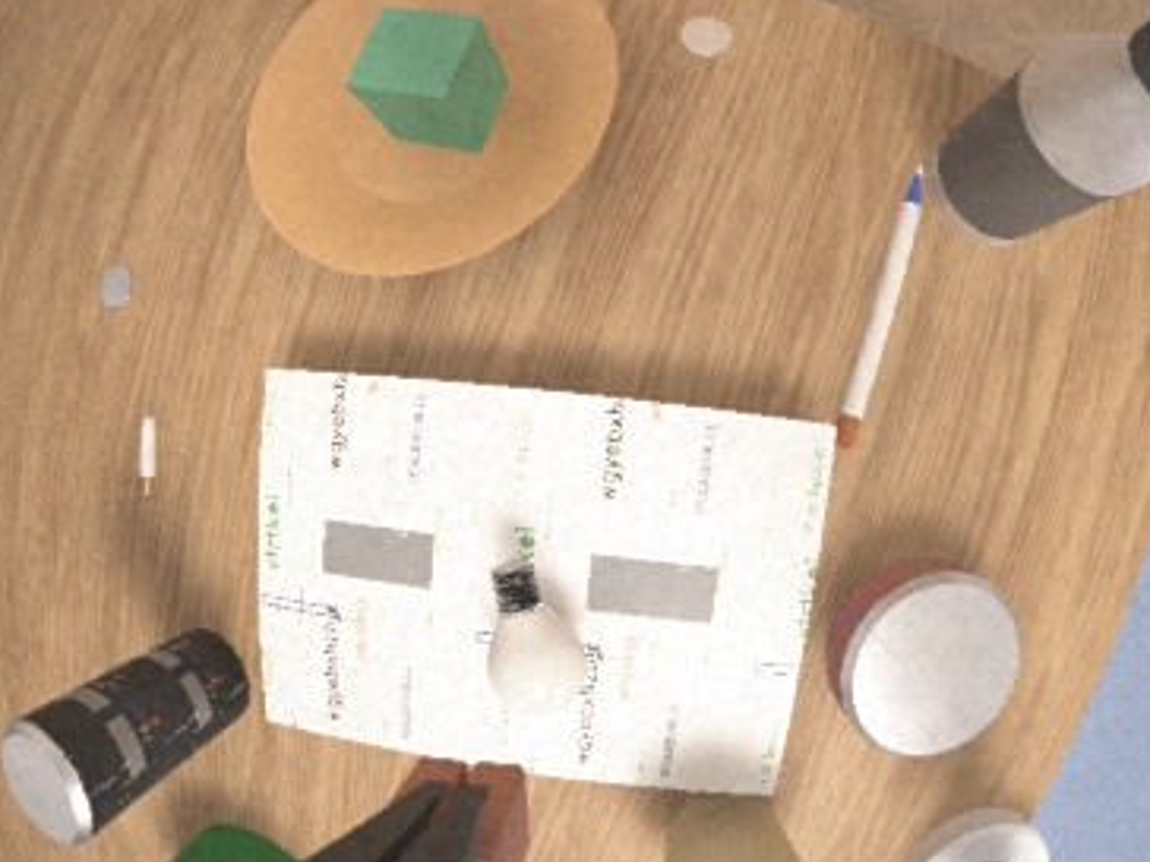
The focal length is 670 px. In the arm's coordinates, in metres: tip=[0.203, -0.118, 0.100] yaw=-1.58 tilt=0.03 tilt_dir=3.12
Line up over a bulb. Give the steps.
Bulb: at (532, 645)
Spot straight below the gripper: (573, 584)
Error right in the picture ≈ -0.011 m
Error up in the picture ≈ -0.013 m
Picture right, in the arm's axes = (cos(yaw), sin(yaw)) = (cos(-1.58), sin(-1.58)) = (-0.009, -1.000)
Picture up, in the arm's axes = (-sin(yaw), cos(yaw)) = (1.000, -0.009)
Move = error right · picture right + error up · picture up = -0.011 · (-0.009, -1.000) + (-0.013) · (1.000, -0.009) = (-0.013, 0.011) m
Target = tip + move = (0.203, -0.118) + (-0.013, 0.011) = (0.190, -0.107) m
Length of the move = √((-0.013)² + 0.011²) = 0.017 m
Lined up already (within 0.02 m)? 0.017 < 0.02, so yes
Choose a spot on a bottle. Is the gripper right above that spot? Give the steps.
Bottle: at (1072, 127)
Spot straight below the gripper: (573, 584)
Error right in the picture ≈ 0.159 m
Error up in the picture ≈ 0.160 m
Picture right, in the arm's axes = (cos(yaw), sin(yaw)) = (cos(-1.58), sin(-1.58)) = (-0.009, -1.000)
Picture up, in the arm's axes = (-sin(yaw), cos(yaw)) = (1.000, -0.009)
Move = error right · picture right + error up · picture up = 0.159 · (-0.009, -1.000) + 0.160 · (1.000, -0.009) = (0.159, -0.160) m
Target = tip + move = (0.203, -0.118) + (0.159, -0.160) = (0.362, -0.278) m
Length of the move = √(0.159² + (-0.160)²) = 0.226 m
Lined up (within 0.02 m)? 0.226 ≥ 0.02, so no
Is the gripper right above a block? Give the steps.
Block: at (431, 77)
Spot straight below the gripper: (573, 584)
Error right in the picture ≈ -0.051 m
Error up in the picture ≈ 0.189 m
Picture right, in the arm's axes = (cos(yaw), sin(yaw)) = (cos(-1.58), sin(-1.58)) = (-0.009, -1.000)
Picture up, in the arm's axes = (-sin(yaw), cos(yaw)) = (1.000, -0.009)
Move = error right · picture right + error up · picture up = -0.051 · (-0.009, -1.000) + 0.189 · (1.000, -0.009) = (0.189, 0.049) m
Target = tip + move = (0.203, -0.118) + (0.189, 0.049) = (0.392, -0.069) m
Length of the move = √(0.189² + 0.049²) = 0.195 m
Lined up (within 0.02 m)? 0.195 ≥ 0.02, so no
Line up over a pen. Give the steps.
Pen: at (879, 317)
Spot straight below the gripper: (573, 584)
Error right in the picture ≈ 0.123 m
Error up in the picture ≈ 0.108 m
Picture right, in the arm's axes = (cos(yaw), sin(yaw)) = (cos(-1.58), sin(-1.58)) = (-0.009, -1.000)
Picture up, in the arm's axes = (-sin(yaw), cos(yaw)) = (1.000, -0.009)
Move = error right · picture right + error up · picture up = 0.123 · (-0.009, -1.000) + 0.108 · (1.000, -0.009) = (0.107, -0.124) m
Target = tip + move = (0.203, -0.118) + (0.107, -0.124) = (0.310, -0.242) m
Length of the move = √(0.107² + (-0.124)²) = 0.164 m
Lined up already (within 0.02 m)? 0.164 ≥ 0.02, so no
